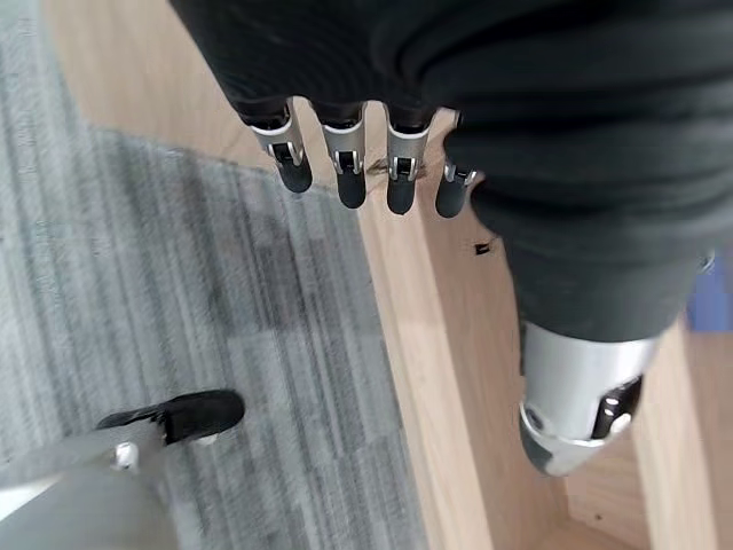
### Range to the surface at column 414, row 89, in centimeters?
Depth: 6.4cm.

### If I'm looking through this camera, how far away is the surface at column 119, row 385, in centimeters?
I'd estimate 51.4cm.

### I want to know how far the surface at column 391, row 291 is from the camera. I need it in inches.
I'd estimate 26.2in.

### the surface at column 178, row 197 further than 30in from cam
No

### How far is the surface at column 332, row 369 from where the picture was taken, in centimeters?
Its depth is about 66.6cm.

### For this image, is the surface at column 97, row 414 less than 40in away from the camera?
Yes

